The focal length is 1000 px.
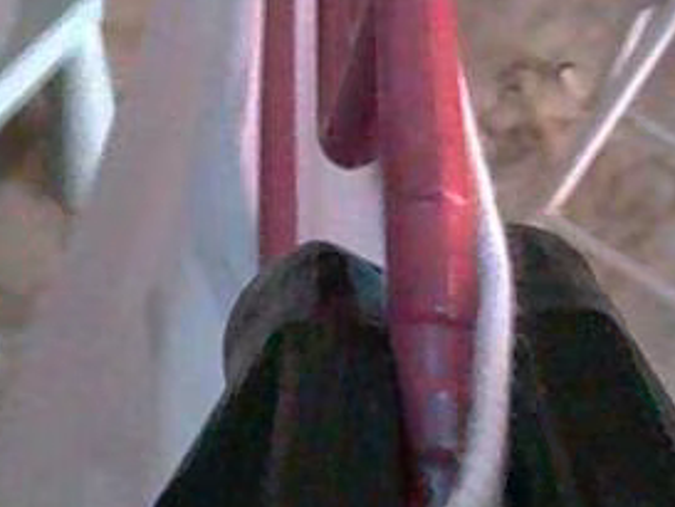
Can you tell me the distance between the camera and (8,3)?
2.526ft

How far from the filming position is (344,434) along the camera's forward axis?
0.209 ft

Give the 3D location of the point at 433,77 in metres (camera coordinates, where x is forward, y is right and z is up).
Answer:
(0.079, 0.008, 0.014)

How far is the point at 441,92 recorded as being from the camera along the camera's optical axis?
0.256 feet

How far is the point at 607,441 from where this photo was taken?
0.063m

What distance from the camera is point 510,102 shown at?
50.54 inches

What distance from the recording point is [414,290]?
71 mm

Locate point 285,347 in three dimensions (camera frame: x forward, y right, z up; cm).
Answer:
(6.9, -0.4, -0.6)

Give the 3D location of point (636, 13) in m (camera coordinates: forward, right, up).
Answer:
(0.907, 0.275, 0.222)

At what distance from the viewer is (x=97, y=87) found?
0.923 meters

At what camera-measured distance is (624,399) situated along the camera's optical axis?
6.5cm

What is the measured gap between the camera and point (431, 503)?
6.5cm
